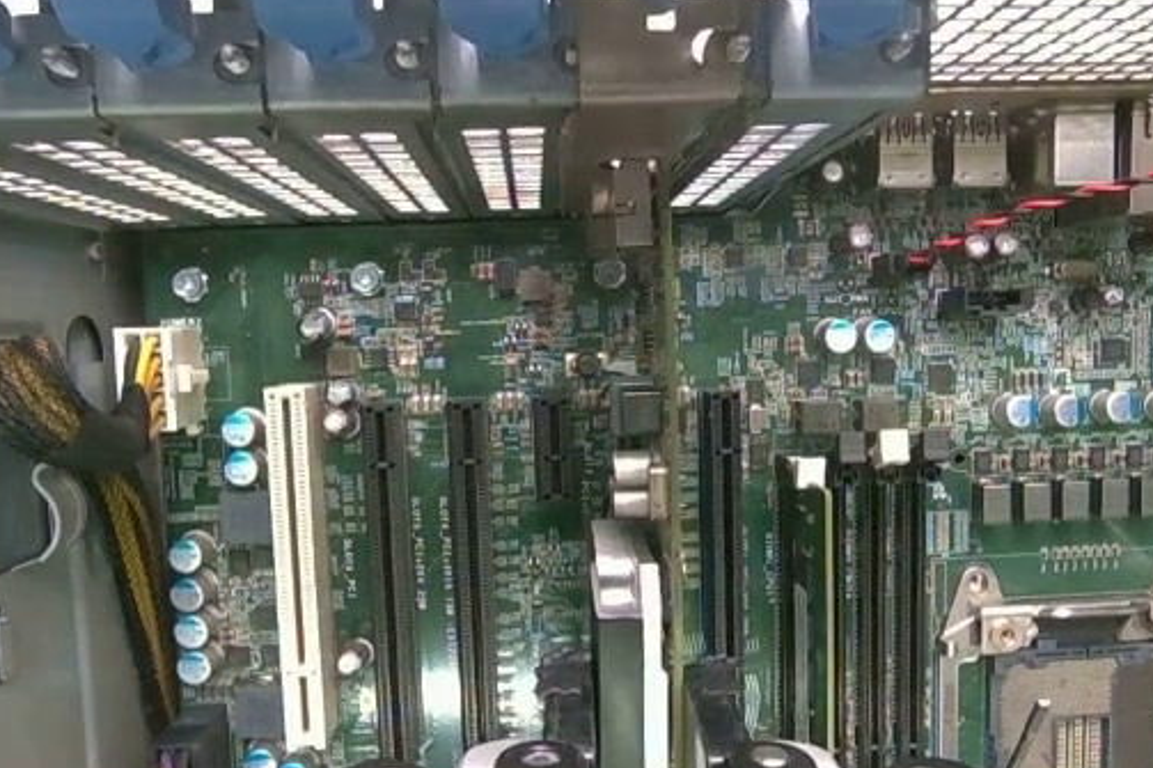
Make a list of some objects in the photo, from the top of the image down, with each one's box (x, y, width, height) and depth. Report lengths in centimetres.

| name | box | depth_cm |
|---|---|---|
| cylindrical capacitor | [814, 316, 46, 39] | 22.2 |
| white PCI slot | [264, 383, 73, 367] | 20.8 |
| black expansion slot | [697, 390, 48, 268] | 22.1 |
| cylindrical capacitor | [1089, 390, 46, 36] | 22.8 |
| cylindrical capacitor | [990, 394, 44, 37] | 22.7 |
| black expansion slot | [445, 399, 55, 348] | 22.0 |
| black expansion slot | [362, 403, 62, 358] | 22.3 |
| cylindrical capacitor | [220, 406, 46, 43] | 21.2 |
| cylindrical capacitor | [222, 449, 44, 39] | 21.3 |
| cylindrical capacitor | [167, 530, 51, 45] | 21.5 |
| cylindrical capacitor | [167, 569, 53, 45] | 21.5 |

